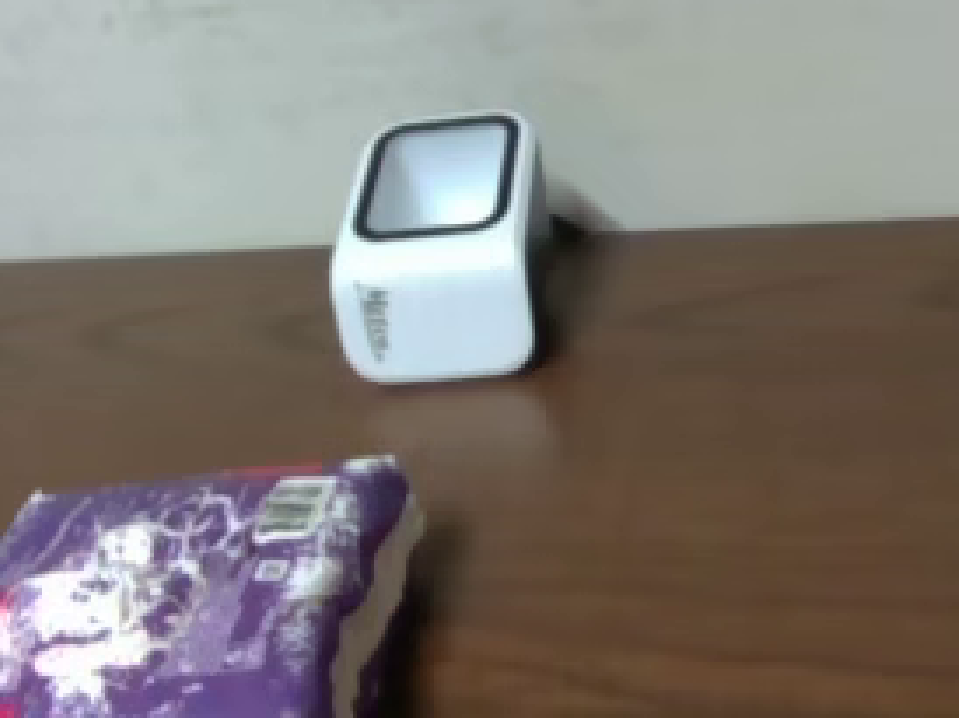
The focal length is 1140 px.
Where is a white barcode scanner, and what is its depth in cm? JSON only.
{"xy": [442, 232], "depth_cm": 49.4}
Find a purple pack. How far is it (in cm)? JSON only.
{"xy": [173, 618], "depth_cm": 30.0}
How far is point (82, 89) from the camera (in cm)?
65.7
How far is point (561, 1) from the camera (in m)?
0.58
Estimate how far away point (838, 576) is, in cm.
36.9
